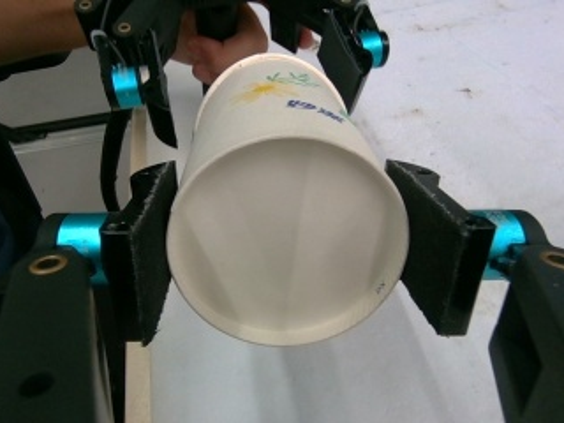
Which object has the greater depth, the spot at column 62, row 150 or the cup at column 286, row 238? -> The spot at column 62, row 150
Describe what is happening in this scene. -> A pale cup with a printed design on its side is held between the black pads of a gripper, with its round base facing the camera. A second, similar gripper is at the far end of the cup, with a person's hand behind it. A light-coloured surface lies underneath.
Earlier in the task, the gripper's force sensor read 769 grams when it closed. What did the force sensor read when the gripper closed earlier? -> 769 grams
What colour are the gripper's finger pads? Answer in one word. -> Black
